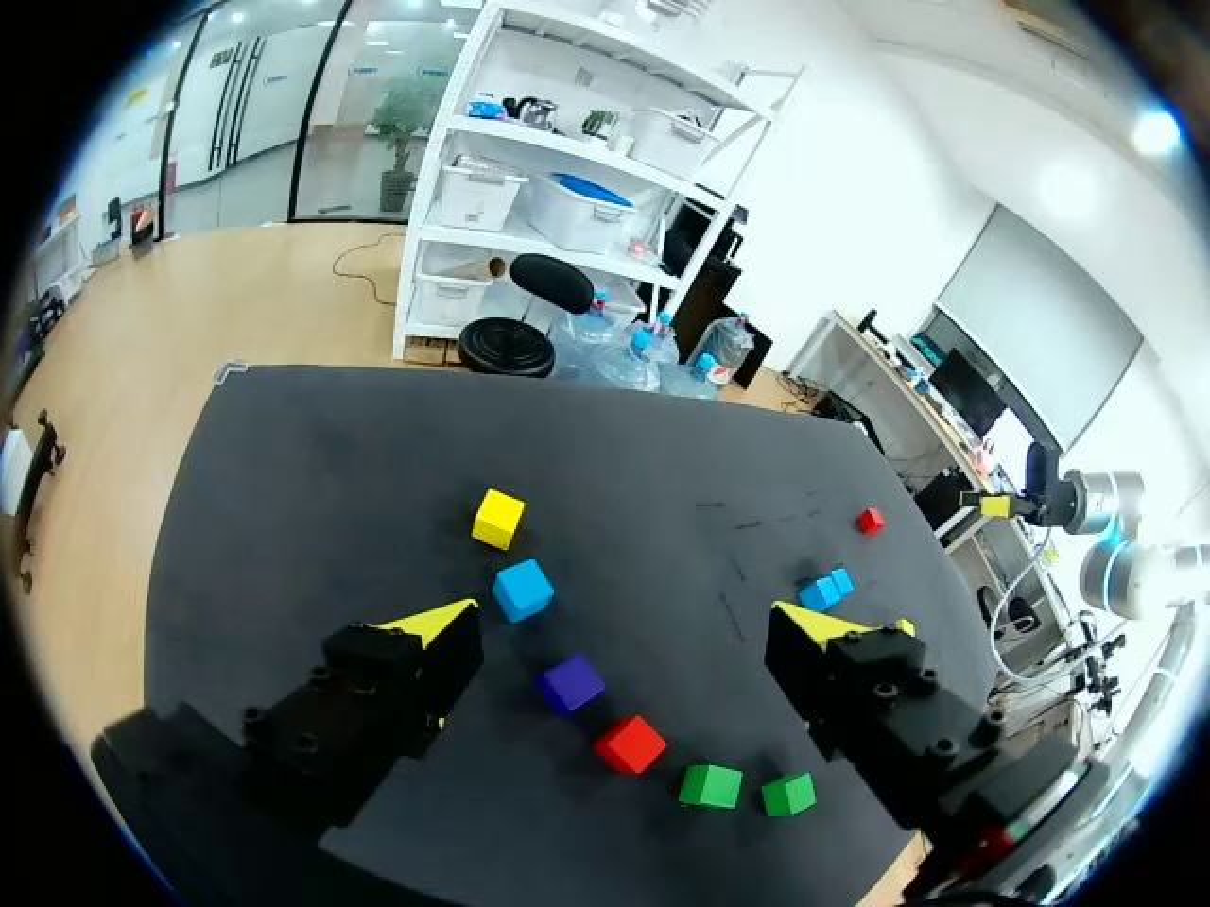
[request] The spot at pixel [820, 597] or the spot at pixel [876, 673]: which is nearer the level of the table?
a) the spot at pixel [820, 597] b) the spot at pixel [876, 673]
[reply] a)
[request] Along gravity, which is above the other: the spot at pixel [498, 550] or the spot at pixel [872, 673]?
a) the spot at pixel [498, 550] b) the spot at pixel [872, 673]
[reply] b)
